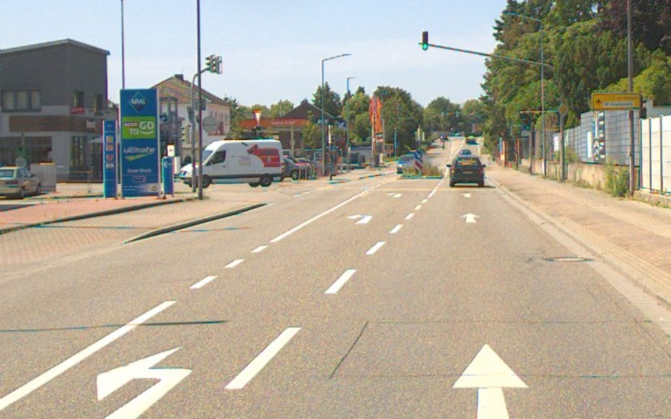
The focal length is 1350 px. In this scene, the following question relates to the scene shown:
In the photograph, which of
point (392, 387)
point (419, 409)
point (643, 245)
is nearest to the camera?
point (419, 409)

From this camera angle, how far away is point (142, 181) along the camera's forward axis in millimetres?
48973

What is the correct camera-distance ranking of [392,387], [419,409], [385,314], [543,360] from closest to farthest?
[419,409] < [392,387] < [543,360] < [385,314]

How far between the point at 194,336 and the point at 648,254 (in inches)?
357

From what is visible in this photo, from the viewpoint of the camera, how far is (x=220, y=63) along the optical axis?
72.6 m

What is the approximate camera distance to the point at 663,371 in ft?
30.6

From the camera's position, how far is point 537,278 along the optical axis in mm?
16059

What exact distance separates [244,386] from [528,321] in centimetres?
390

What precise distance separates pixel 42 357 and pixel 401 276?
6662 millimetres

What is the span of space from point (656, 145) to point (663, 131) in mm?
1488

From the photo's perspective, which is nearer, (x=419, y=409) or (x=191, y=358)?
(x=419, y=409)

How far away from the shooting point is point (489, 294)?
1454 centimetres

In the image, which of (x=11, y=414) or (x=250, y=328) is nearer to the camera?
(x=11, y=414)

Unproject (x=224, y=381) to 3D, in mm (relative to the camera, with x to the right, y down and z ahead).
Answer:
(-742, 1107, 9281)

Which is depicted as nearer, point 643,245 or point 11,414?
point 11,414

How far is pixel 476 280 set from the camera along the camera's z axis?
52.9ft

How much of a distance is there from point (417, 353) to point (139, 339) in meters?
2.72

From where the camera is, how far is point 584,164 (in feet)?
183

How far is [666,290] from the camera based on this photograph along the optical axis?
1405 centimetres

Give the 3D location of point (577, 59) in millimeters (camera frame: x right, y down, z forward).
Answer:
(10565, -6226, 58008)

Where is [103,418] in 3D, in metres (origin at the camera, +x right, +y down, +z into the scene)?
(-1.35, 1.17, 8.18)

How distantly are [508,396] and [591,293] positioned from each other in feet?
20.3

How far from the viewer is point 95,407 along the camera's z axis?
8610 millimetres
